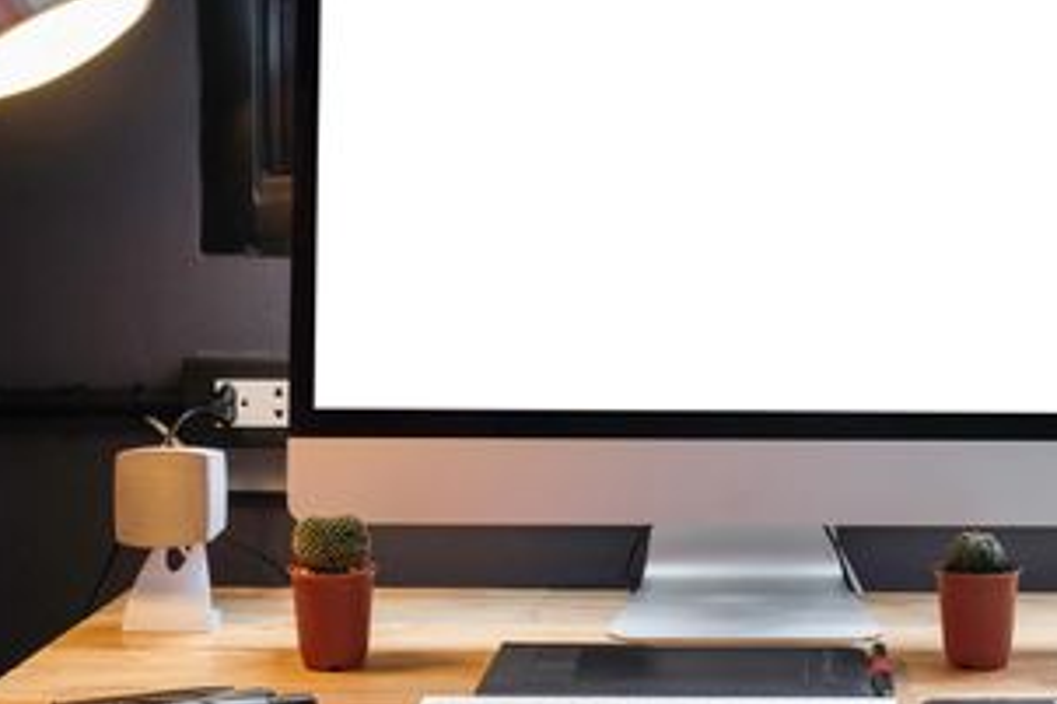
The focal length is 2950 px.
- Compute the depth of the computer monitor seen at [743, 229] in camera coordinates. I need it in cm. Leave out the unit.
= 193.6
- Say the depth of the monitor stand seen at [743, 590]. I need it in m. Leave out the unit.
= 1.984
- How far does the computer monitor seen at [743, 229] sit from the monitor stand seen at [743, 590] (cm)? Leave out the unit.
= 24.7
